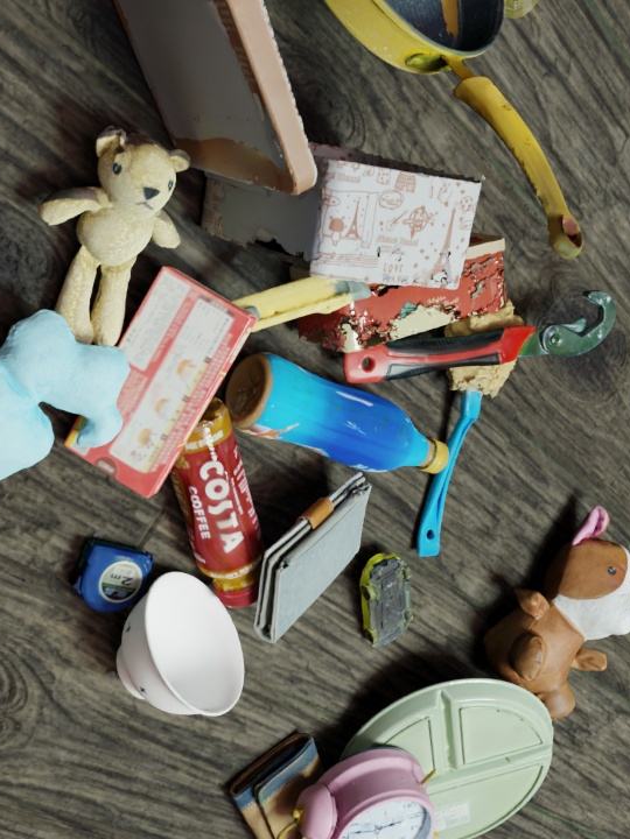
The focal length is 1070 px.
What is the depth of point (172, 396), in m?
0.760
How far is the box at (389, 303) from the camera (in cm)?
86.9
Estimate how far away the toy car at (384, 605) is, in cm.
99.9
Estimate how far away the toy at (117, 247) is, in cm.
73.4
